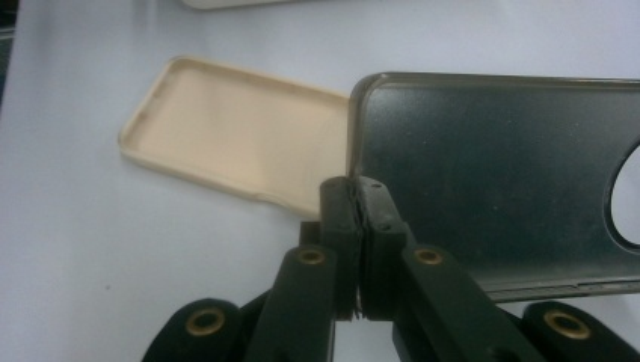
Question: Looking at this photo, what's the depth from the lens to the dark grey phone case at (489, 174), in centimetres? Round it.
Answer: Its depth is about 12 cm.

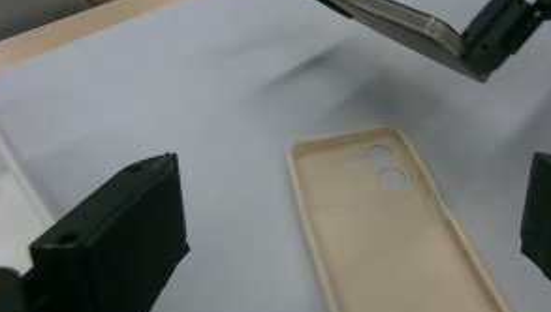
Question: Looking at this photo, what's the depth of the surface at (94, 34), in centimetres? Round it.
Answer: Its depth is about 40 cm.

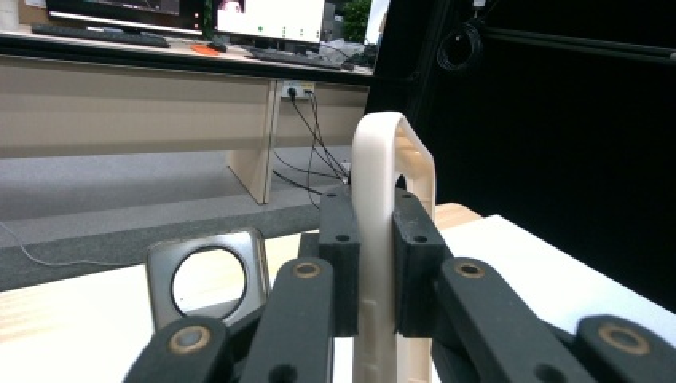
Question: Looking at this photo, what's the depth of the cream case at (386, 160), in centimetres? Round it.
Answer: Its depth is about 9 cm.

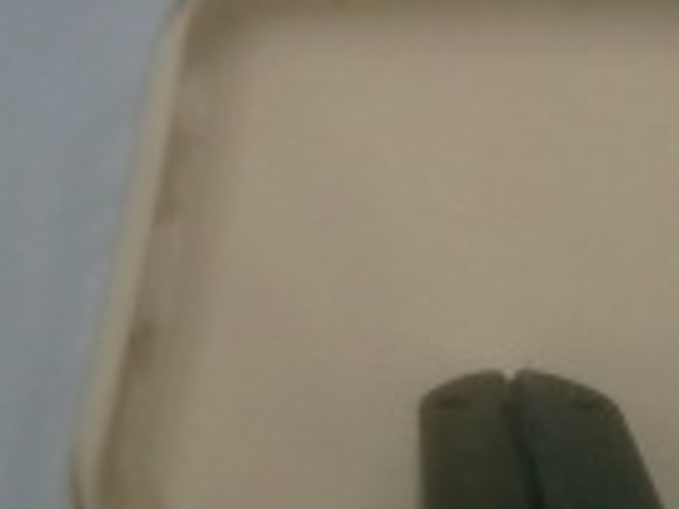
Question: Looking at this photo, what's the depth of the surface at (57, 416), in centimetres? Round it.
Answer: Its depth is about 13 cm.

